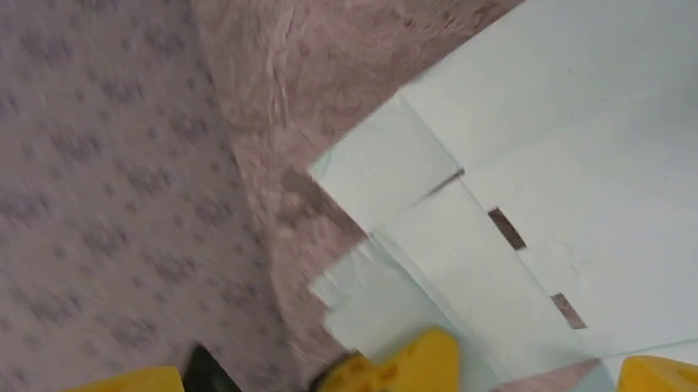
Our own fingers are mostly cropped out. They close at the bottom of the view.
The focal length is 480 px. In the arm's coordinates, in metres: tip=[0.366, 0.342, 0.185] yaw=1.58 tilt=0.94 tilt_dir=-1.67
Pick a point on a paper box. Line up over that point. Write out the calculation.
Paper box: pixel (602, 177)
Spot straight below the gripper: (666, 238)
Error right in the picture: about -0.016 m
Error up in the picture: about 0.019 m
Picture right, in the arm's axes = (cos(yaw), sin(yaw)) = (cos(1.58), sin(1.58)) = (-0.009, 1.000)
Picture up, in the arm's axes = (-sin(yaw), cos(yaw)) = (-1.000, -0.009)
Move = error right * picture right + error up * picture up = -0.016 * (-0.009, 1.000) + 0.019 * (-1.000, -0.009) = (-0.019, -0.016) m
Goal = tip + move = (0.366, 0.342) + (-0.019, -0.016) = (0.347, 0.326) m
Length of the move = sqrt((-0.019)^2 + (-0.016)^2) = 0.025 m
Lined up before moving (within 0.02 m)? 0.025 >= 0.02, so no
